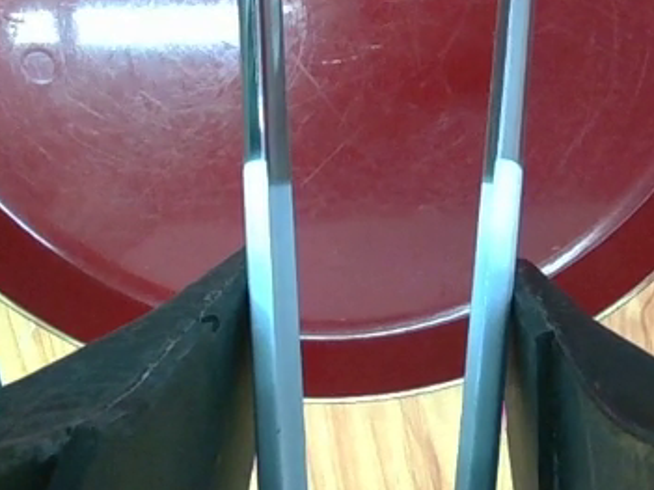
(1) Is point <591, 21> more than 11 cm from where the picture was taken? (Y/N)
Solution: Y.
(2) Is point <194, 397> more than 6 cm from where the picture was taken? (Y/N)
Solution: Y.
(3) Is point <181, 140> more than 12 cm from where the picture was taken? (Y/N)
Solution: Y.
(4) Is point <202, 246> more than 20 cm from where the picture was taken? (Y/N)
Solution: Y.
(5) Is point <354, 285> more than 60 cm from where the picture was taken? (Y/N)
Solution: N.
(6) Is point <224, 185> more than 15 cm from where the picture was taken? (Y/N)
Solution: Y.
